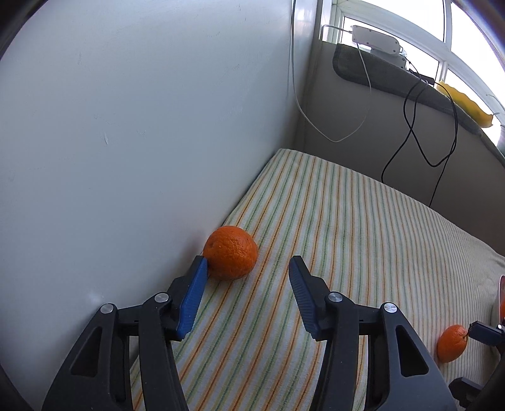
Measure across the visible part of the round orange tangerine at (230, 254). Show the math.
Real size ≈ 3.7 cm
Opposite edges: (222, 226), (238, 278)
Size in the image = √((238 - 222)² + (278 - 226)²) = 54 px
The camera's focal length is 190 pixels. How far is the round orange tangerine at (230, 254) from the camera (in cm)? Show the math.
Depth = focal length × real size / size in the image = 190 × 3.7 / 54 = 13.0 cm
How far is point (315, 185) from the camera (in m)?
0.209
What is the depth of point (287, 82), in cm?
20.8
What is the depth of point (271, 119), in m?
0.202
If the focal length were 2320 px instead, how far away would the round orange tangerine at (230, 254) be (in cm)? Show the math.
Depth = focal length × real size / size in the image = 2320 × 3.7 / 54 = 159.0 cm
